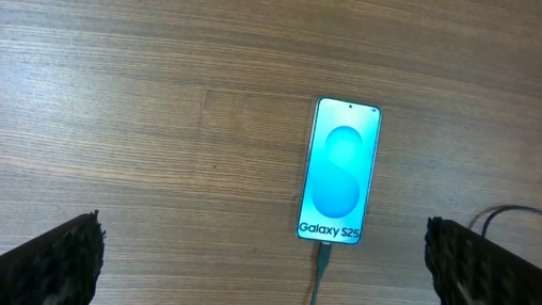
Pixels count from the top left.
To be level with the phone near column 347, row 124, the gripper must still advance 9.6 inches.
Measured left/right from the fingertips, the phone near column 347, row 124 sits 3.1 inches to the right.
